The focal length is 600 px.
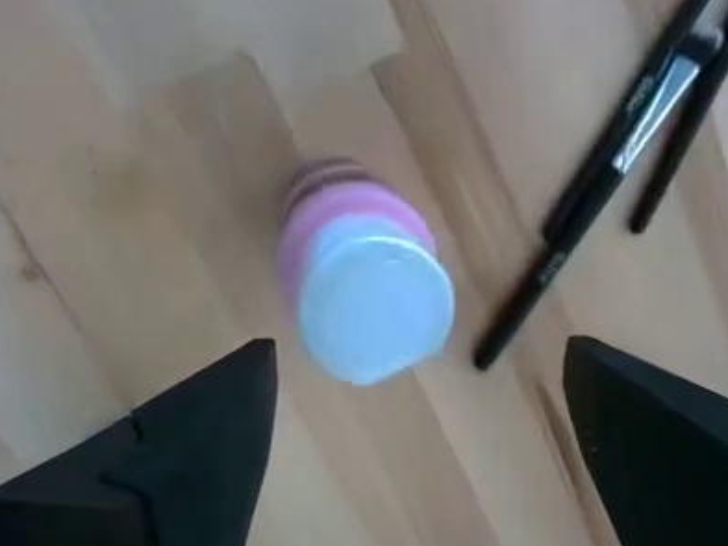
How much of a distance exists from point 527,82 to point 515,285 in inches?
2.69

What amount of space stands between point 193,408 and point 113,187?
129 mm

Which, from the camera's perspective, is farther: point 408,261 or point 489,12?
point 489,12

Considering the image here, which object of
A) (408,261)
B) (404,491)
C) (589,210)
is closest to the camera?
(408,261)

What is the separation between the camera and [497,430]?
0.743 ft

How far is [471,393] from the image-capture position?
0.724 ft

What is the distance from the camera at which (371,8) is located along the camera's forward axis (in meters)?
0.178

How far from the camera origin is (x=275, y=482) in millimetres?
222

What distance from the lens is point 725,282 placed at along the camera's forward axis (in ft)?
0.719

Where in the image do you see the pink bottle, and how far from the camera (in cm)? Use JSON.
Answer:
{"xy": [365, 293], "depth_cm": 9.9}

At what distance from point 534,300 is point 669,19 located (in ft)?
0.332

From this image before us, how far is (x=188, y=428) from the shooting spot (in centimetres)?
7.2

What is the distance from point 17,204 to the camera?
0.183 m

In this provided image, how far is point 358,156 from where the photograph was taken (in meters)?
0.191

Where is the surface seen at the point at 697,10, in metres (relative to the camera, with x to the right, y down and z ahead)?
(0.106, -0.083, 0.185)

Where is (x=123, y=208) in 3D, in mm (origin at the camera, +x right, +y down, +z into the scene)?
(-74, -20, 187)

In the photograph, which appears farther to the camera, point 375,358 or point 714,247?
point 714,247

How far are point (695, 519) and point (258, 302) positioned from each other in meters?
0.150
